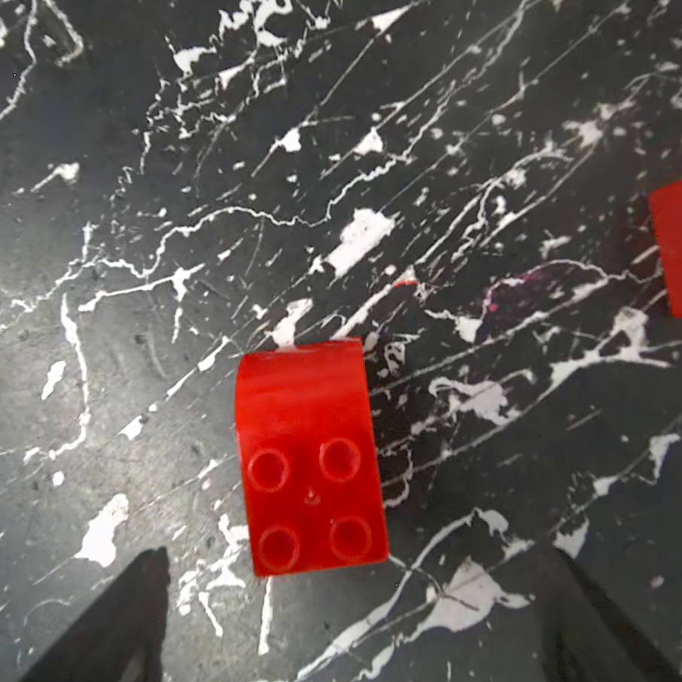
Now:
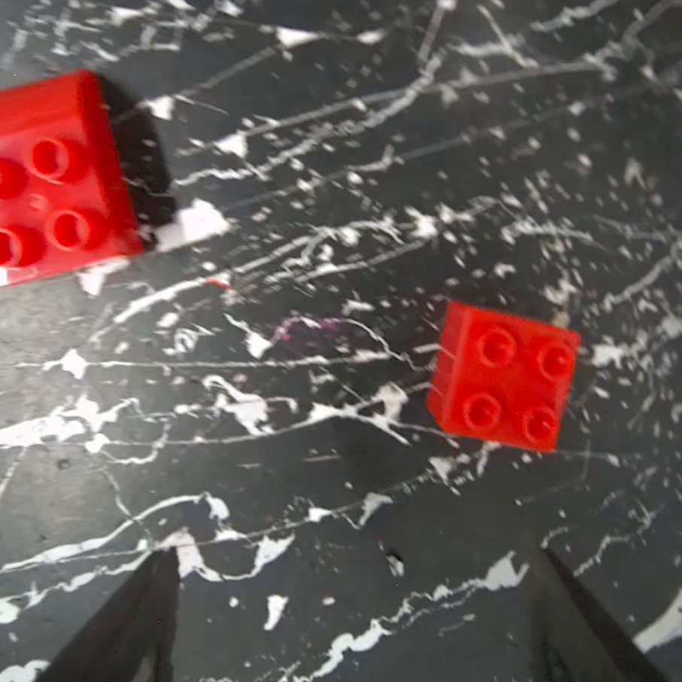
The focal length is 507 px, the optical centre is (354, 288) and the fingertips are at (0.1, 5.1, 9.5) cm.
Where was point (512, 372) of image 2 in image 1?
out of view
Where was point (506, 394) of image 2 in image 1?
out of view
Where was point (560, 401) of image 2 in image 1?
out of view
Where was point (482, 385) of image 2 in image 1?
out of view
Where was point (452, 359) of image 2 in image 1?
out of view
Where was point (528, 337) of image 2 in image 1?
out of view
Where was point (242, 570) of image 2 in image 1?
[547, 582]
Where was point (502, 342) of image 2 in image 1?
out of view
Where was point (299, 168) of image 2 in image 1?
[441, 136]
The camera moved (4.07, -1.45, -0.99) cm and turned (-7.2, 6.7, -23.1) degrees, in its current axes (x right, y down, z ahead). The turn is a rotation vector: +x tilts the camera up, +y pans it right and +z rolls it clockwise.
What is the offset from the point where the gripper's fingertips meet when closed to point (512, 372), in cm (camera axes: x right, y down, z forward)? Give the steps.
Same point in image 1: out of view, so can't triangulate
Depth by eye: about 13.5 cm
Right of the camera = (x - centre x) * depth / focal length = (512 - 354) * 13.5 / 507 = 4.2 cm
Down from the camera = (y - centre y) * depth / focal length = (372 - 288) * 13.5 / 507 = 2.2 cm
From the fingertips = (right, down, depth) - fingertips = (4.2, 2.2, 13.5) - (0.1, 5.1, 9.5) = (4.1, -2.9, 4.0) cm
Between the fingers? no
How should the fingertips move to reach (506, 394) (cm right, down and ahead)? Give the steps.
Same point in image 1: out of view, so can't triangulate
Depth by eye: about 13.5 cm
Right of the camera: about 4.1 cm
Down from the camera: about 2.6 cm
From the fingertips = (right, down, depth) - fingertips = (4.1, 2.6, 13.5) - (0.1, 5.1, 9.5) = (4.0, -2.5, 4.0) cm
Between the fingers? no
